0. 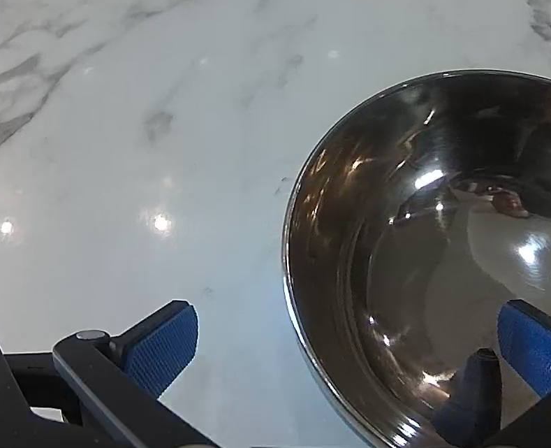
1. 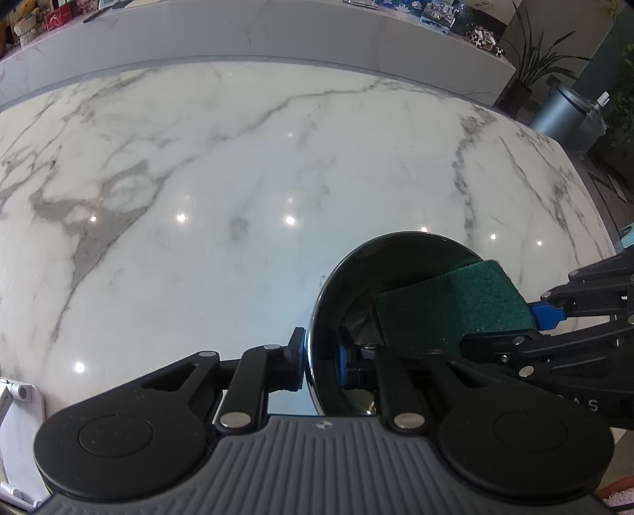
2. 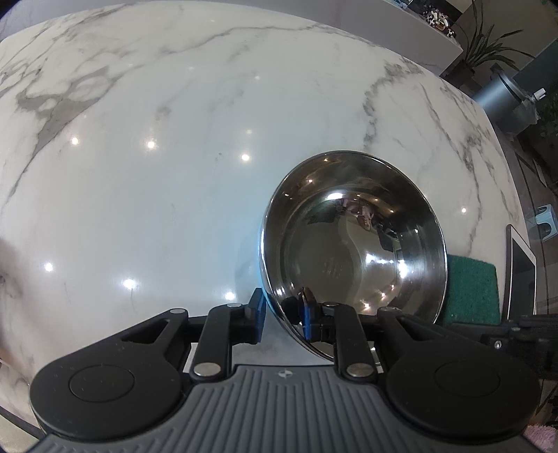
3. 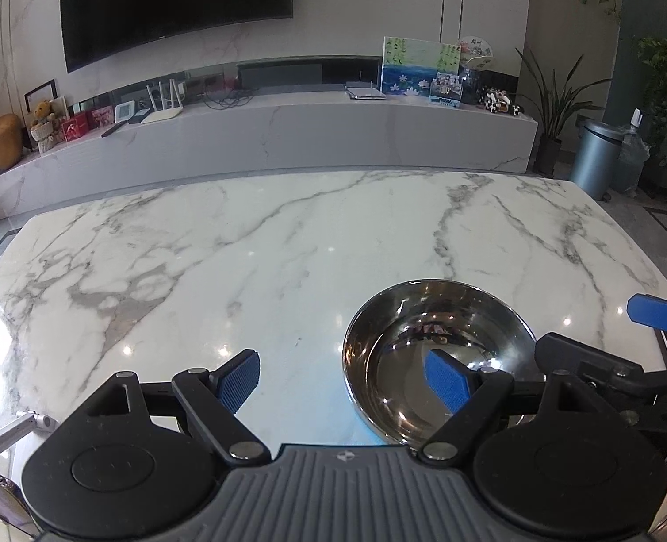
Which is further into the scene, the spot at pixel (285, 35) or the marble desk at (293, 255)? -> the spot at pixel (285, 35)
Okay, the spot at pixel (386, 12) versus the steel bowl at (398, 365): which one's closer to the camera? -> the steel bowl at (398, 365)
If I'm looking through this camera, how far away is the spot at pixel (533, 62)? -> about 129.6 centimeters
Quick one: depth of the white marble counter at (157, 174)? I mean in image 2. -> about 19.3 centimeters
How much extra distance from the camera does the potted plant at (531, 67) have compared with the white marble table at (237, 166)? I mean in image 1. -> about 83.0 centimeters
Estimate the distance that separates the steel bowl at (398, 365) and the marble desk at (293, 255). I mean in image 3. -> about 19.6 centimeters
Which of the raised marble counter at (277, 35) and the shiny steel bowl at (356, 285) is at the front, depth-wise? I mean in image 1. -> the shiny steel bowl
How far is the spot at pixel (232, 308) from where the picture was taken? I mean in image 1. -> about 19.4 centimeters
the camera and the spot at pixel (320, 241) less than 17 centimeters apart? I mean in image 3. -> no
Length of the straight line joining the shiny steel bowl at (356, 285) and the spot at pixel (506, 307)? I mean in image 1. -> about 9.2 centimeters
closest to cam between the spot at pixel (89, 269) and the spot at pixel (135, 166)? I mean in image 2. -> the spot at pixel (89, 269)
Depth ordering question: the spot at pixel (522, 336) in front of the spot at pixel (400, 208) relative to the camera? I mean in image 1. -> yes
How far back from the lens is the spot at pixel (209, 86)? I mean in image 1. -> about 29.9 centimeters
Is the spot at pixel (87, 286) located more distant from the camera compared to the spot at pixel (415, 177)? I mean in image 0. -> yes
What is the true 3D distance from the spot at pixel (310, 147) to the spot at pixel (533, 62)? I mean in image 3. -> about 133.9 centimeters
